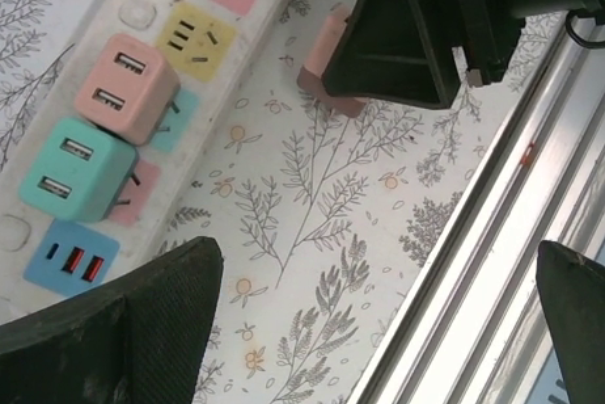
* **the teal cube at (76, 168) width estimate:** 4.0 cm
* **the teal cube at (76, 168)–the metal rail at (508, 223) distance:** 24.8 cm
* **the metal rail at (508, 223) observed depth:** 33.5 cm
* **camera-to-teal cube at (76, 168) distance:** 21.2 cm
